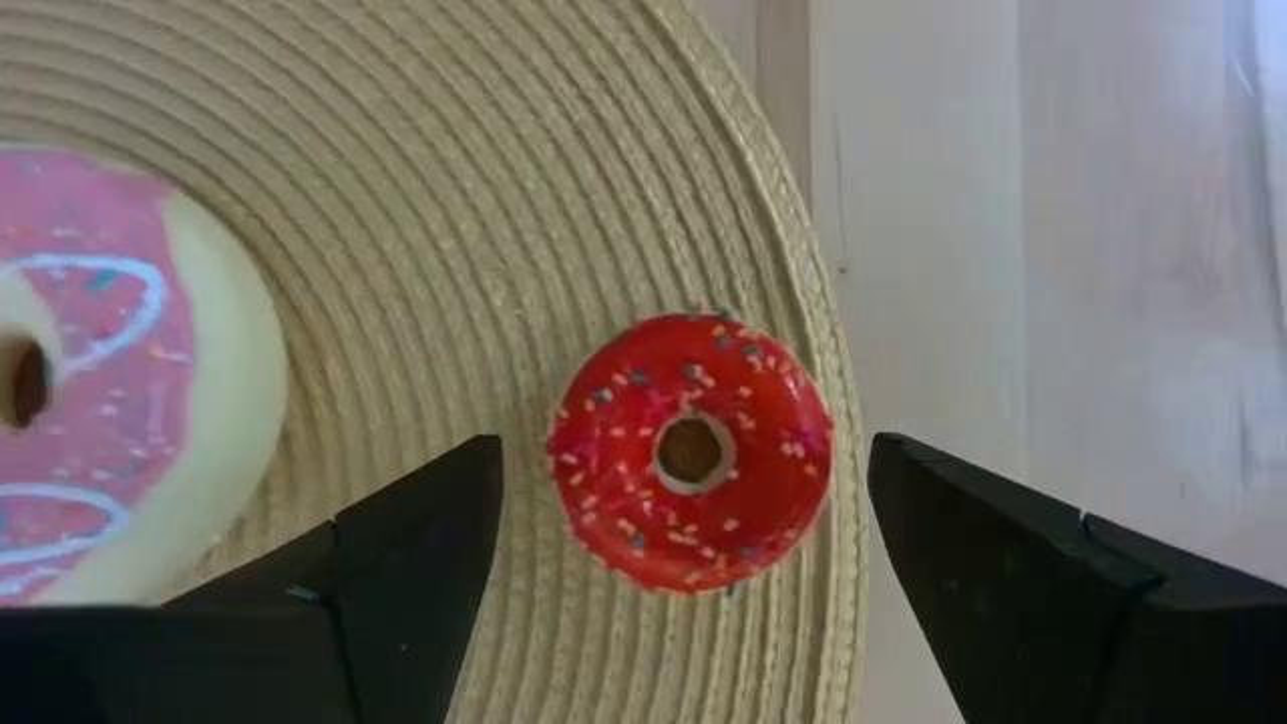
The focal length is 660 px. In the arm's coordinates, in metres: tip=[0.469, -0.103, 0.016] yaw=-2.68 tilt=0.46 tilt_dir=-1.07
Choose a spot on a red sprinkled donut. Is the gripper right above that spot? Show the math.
Red sprinkled donut: pixel (690, 451)
Going straight down, the gripper lands at: (703, 466)
Offset right in the image ≈ -0.002 m
Offset up in the image ≈ 0.003 m
Image right, in the arm's axes = (cos(yaw), sin(yaw)) = (cos(-2.68), sin(-2.68)) = (-0.895, -0.445)
Image up, in the arm's axes = (-sin(yaw), cos(yaw)) = (0.445, -0.895)
Move = offset right × image right + offset up × image up = -0.002 × (-0.895, -0.445) + 0.003 × (0.445, -0.895) = (0.003, -0.002) m
Target = tip + move = (0.469, -0.103) + (0.003, -0.002) = (0.472, -0.105) m
Distance to move = √(0.003² + (-0.002)²) = 0.004 m
Lined up (within 0.02 m)? 0.004 < 0.02, so yes
